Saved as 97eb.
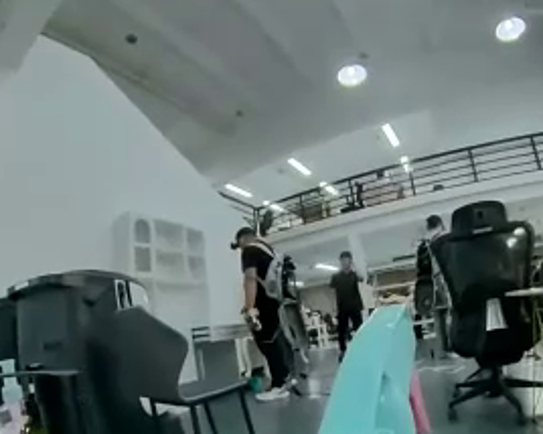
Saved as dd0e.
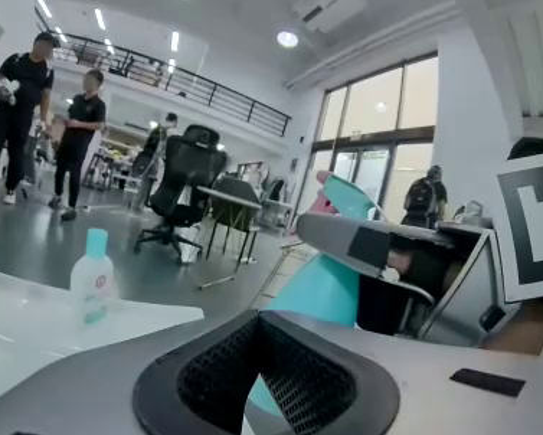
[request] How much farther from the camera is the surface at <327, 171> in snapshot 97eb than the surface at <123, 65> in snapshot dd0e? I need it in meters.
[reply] 3.31 m
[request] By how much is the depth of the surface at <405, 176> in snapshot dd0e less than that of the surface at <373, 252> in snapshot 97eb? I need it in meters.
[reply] 2.67 m
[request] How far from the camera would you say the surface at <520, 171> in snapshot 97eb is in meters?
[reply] about 4.43 m
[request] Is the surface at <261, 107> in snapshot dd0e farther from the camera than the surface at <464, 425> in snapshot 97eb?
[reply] yes
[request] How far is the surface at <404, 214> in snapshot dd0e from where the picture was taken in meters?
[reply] about 3.39 m
